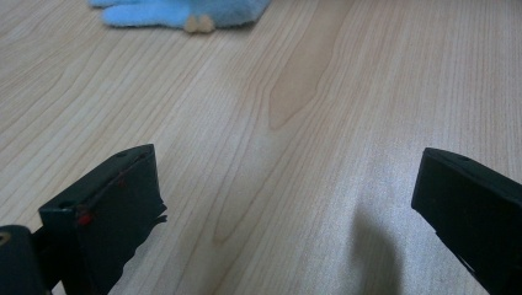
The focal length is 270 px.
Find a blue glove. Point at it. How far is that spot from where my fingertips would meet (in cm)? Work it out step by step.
Where the fingertips would meet: pixel (285, 163), depth ~ 11.2 cm
Blue glove: pixel (179, 12), depth ~ 16.5 cm
Forward = object depth - fingertip depth = 16.5 - 11.2 = 5.3 cm
Right of the fingertips ~ -6.1 cm
Down from the fingertips ~ -9.0 cm
Total distance = sqrt(forward**2 + right**2 + down**2) = sqrt(5.3**2 + (-6.1)**2 + (-9.0)**2) = 12.1 cm
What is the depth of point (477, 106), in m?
0.137
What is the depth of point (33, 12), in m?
0.187
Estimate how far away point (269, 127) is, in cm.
13.3
